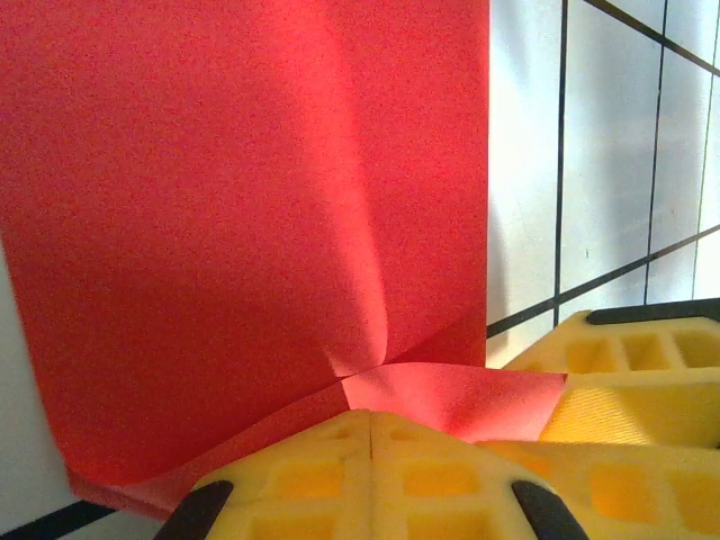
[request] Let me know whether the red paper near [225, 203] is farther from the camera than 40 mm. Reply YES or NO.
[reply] YES
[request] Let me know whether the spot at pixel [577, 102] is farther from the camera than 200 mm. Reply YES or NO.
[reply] NO
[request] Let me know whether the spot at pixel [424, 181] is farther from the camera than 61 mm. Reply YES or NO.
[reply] YES
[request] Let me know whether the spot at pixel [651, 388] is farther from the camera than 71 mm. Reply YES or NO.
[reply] YES
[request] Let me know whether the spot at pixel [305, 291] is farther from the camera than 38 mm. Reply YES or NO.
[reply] YES
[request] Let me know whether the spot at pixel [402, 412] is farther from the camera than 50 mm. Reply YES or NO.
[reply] YES
